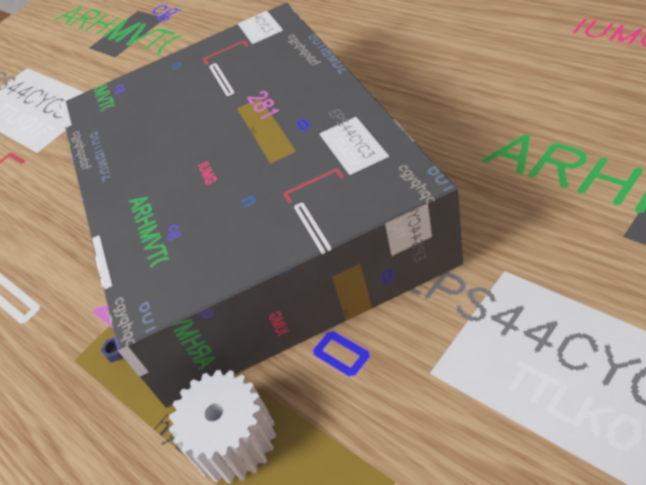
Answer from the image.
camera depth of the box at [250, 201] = 266 mm
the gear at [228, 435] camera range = 227 mm
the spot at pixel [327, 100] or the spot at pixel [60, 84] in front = the spot at pixel [327, 100]
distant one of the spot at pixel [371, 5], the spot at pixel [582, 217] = the spot at pixel [371, 5]
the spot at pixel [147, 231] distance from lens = 267 mm
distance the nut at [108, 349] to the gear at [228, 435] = 91 mm
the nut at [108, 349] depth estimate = 289 mm
